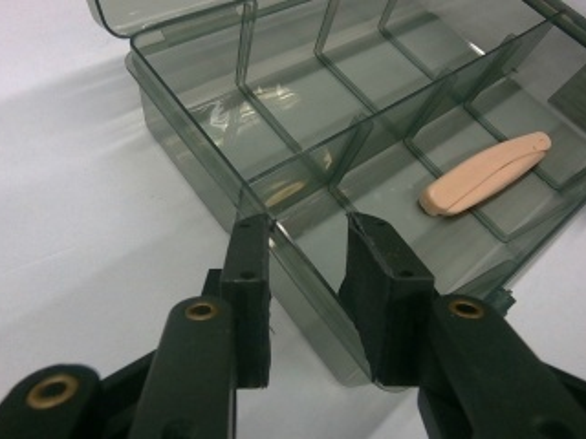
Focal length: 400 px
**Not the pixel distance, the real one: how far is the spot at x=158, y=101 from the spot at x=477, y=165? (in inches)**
~5.4 inches.

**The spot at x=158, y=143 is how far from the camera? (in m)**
~0.165 meters.

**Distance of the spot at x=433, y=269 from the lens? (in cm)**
~16.2 centimeters.

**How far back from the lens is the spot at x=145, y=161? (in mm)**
~160 millimeters.

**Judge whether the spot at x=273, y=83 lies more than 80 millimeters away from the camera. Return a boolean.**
True

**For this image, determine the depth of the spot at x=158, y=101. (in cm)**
~11.4 centimeters.

